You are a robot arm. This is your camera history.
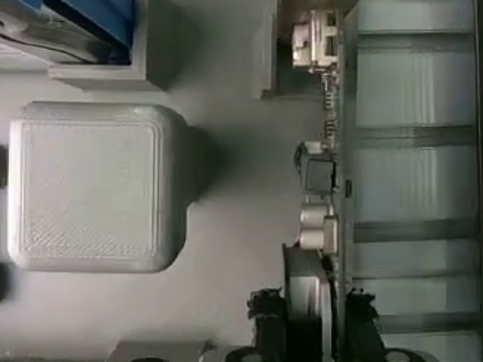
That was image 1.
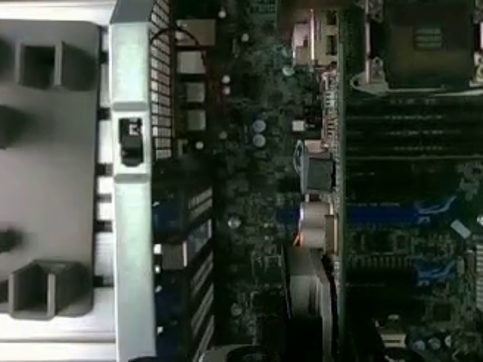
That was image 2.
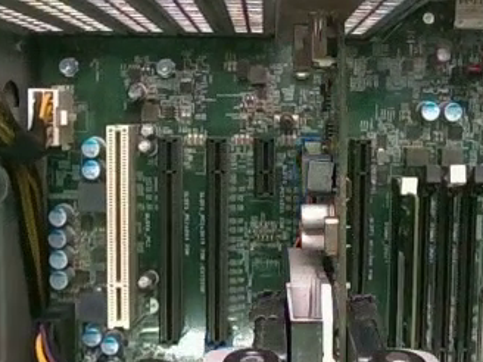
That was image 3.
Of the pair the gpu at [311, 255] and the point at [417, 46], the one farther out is the point at [417, 46].
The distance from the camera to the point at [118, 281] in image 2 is 0.246 meters.
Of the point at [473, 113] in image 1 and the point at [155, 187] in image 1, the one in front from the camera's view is the point at [155, 187] in image 1.
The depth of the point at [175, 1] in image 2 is 0.364 meters.
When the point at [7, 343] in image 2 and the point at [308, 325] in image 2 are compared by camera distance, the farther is the point at [7, 343] in image 2.
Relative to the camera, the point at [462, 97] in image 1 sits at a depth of 0.237 meters.
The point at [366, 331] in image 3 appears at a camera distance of 0.129 meters.
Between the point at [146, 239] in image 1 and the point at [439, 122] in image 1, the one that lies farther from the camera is the point at [439, 122] in image 1.
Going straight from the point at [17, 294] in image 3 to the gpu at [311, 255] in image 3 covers 0.149 meters.
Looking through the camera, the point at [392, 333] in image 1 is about 0.245 meters away.
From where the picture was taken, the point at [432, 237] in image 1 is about 0.243 meters away.
